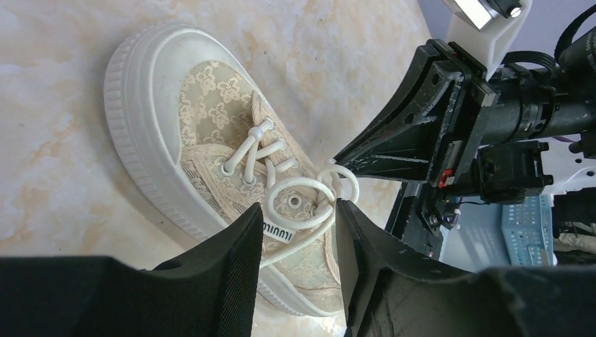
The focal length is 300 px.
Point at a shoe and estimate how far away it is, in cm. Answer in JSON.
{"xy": [214, 158], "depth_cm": 17.7}
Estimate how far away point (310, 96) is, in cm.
31.9
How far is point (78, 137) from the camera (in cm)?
17.1
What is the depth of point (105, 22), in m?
0.187
